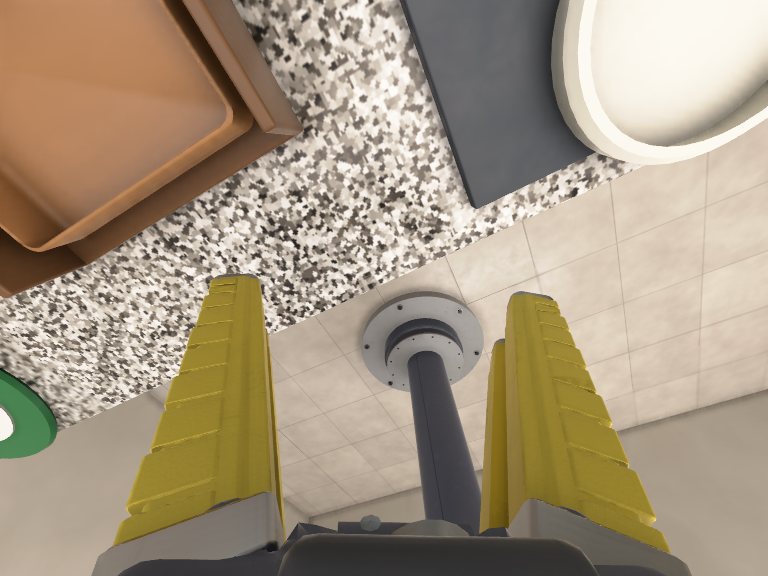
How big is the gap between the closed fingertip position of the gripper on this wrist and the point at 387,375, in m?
1.203

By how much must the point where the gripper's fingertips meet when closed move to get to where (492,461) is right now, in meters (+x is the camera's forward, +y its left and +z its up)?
(-0.054, -0.036, -0.042)

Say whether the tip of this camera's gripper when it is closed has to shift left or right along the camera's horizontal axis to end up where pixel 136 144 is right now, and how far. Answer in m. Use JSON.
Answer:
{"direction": "left", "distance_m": 0.165}

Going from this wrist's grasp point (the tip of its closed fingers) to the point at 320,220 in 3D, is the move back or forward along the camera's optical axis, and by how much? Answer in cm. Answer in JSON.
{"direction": "forward", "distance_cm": 7.0}

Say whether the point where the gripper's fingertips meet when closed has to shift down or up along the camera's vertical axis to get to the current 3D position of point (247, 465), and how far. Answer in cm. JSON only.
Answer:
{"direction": "down", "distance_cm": 2.1}

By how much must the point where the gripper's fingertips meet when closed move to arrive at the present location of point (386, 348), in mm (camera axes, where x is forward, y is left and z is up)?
(999, -10, -237)

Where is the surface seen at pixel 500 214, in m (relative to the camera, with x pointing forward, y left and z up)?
(0.215, -0.091, 0.058)

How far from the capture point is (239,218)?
0.214 metres

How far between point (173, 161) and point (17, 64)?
11.1 cm

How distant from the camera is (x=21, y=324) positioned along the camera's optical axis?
10.17 inches

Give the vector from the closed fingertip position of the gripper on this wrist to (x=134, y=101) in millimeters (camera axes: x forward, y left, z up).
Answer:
(25, 156, 132)

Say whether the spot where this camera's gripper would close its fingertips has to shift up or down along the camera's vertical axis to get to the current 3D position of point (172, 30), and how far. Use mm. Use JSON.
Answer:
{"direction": "up", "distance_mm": 162}

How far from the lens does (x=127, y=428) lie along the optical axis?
1.248m

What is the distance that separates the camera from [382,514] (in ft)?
5.832

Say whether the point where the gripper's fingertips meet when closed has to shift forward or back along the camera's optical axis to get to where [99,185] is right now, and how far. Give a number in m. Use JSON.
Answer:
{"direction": "forward", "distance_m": 0.048}

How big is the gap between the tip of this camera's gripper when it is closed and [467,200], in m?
0.122

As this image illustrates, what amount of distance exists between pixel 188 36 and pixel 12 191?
0.578 ft

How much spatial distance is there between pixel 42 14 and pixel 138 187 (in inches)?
3.94

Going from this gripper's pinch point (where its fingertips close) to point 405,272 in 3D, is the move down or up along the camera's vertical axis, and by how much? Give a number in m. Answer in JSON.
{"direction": "up", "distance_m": 0.029}

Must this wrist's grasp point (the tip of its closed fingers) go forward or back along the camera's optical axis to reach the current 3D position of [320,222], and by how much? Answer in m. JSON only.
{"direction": "forward", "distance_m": 0.070}
